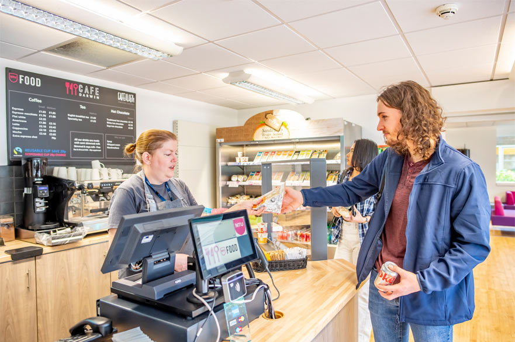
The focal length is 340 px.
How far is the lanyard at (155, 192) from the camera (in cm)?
229.3
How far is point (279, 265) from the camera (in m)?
2.254
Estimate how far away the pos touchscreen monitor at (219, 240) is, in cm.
131.2
